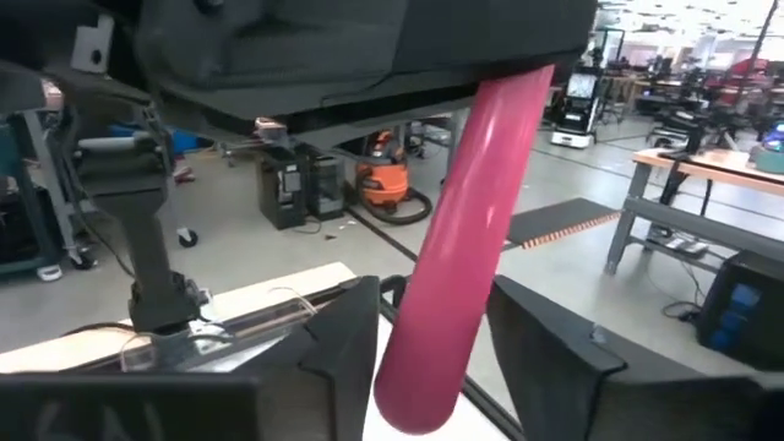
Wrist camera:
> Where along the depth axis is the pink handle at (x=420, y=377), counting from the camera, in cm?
8.7 centimetres
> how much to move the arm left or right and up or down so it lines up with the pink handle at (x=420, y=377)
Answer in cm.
0.4 centimetres left; 0.7 centimetres down
